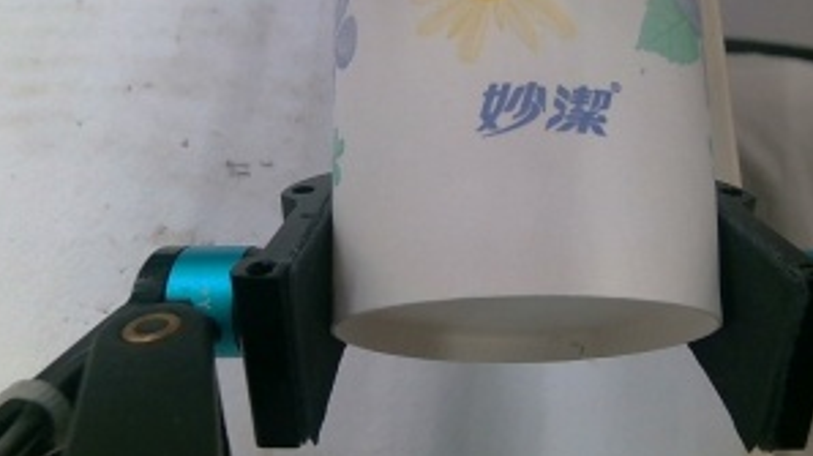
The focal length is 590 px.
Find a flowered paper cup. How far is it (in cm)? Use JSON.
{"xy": [522, 113], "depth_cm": 6.2}
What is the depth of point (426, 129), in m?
0.06
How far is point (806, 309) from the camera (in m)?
0.06
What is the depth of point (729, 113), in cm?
21.4
